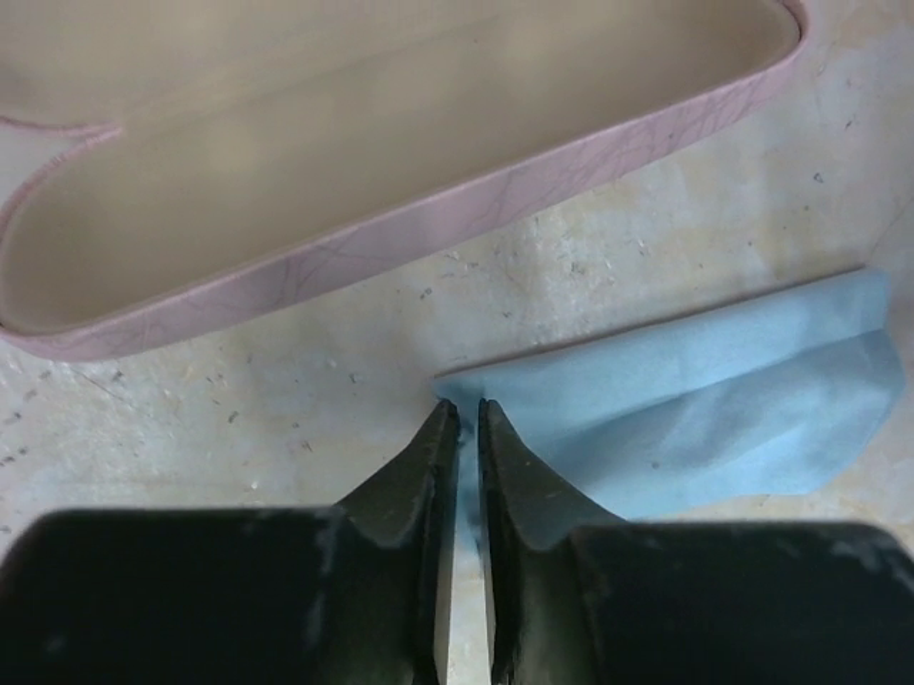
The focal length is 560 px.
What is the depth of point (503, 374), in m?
0.152
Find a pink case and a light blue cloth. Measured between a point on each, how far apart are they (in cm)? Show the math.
Pink case: pixel (373, 246), depth ≈ 9.2 cm
Light blue cloth: pixel (760, 396), depth ≈ 16.1 cm
Gap across the image ≈ 10.6 cm
Depth gap = 16.1 - 9.2 = 6.9 cm
Straight-line distance = √(gap across the image² + depth gap²) = √(10.6² + 6.9²) = 12.6 cm
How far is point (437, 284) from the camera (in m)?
0.146
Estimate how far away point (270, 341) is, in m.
0.141
